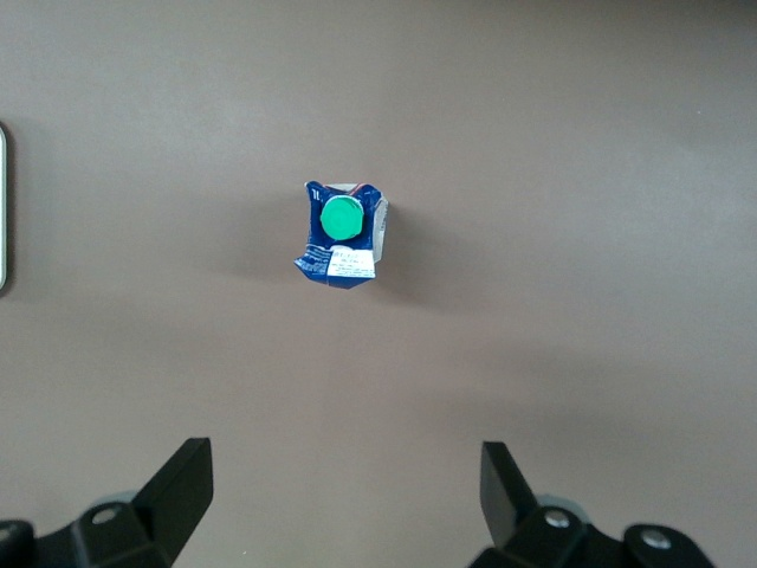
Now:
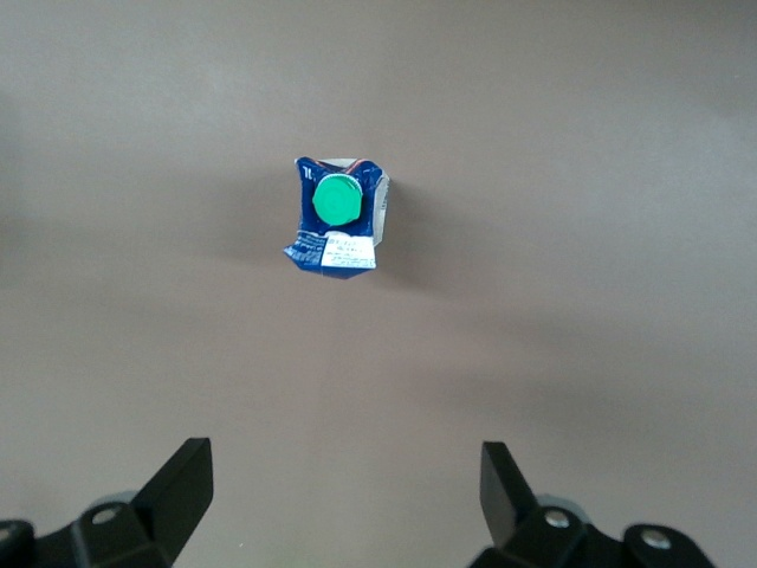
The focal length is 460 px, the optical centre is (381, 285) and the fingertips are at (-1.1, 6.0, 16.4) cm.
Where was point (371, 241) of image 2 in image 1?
[372, 255]
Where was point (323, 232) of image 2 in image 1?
[329, 246]
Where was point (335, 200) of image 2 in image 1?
[340, 218]
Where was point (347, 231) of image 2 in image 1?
[350, 245]
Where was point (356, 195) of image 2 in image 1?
[358, 214]
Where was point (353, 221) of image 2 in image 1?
[355, 236]
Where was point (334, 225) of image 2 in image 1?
[338, 240]
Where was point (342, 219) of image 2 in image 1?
[346, 234]
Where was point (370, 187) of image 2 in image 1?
[371, 207]
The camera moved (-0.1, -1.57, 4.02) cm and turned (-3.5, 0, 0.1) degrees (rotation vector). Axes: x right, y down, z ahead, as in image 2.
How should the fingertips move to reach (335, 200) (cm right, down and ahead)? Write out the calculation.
In image 1: (340, 218)
Lens distortion: small
Without the rotation = (340, 218) rotated by (3.5, 0, -0.1) degrees = (339, 189)
Parallax in y = 189 - 200 = -11 px
Pixels from centre = 189 - 285 = -96 px
Depth = (focal length * move down - pixels from centre * move ahead) / parallax = (460 * (-1.57) - (-96) * 4.02) / (-11) = (-722.2 - (-385.92)) / (-11) = -336.28 / (-11) = 30.6 cm
Right of the camera = (x - centre x) * depth / focal length = (335 - 381) * 30.6 / 460 = -3.1 cm
Down from the camera = (y - centre y) * depth / focal length = (200 - 285) * 30.6 / 460 = -5.7 cm
Offset = (right, down, depth) - fingertips = (-3.1, -5.7, 30.6) - (-1.1, 6.0, 16.4) = (-2.0, -11.7, 14.2) cm
Would closing now pinch that exact spot? no
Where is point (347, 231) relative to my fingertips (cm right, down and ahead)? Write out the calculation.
In image 1: (350, 245)
Lens distortion: small
Without the rotation = (350, 245) rotated by (3.5, 0, -0.1) degrees = (350, 217)
Parallax in y = 217 - 231 = -14 px
Pixels from centre = 217 - 285 = -68 px
Depth = (focal length * move down - pixels from centre * move ahead) / parallax = (460 * (-1.57) - (-68) * 4.02) / (-14) = (-722.2 - (-273.36)) / (-14) = -448.84 / (-14) = 32.1 cm
Right of the camera = (x - centre x) * depth / focal length = (347 - 381) * 32.1 / 460 = -2.4 cm
Down from the camera = (y - centre y) * depth / focal length = (231 - 285) * 32.1 / 460 = -3.8 cm
Offset = (right, down, depth) - fingertips = (-2.4, -3.8, 32.1) - (-1.1, 6.0, 16.4) = (-1.3, -9.8, 15.7) cm
Would closing now pinch that exact spot? no
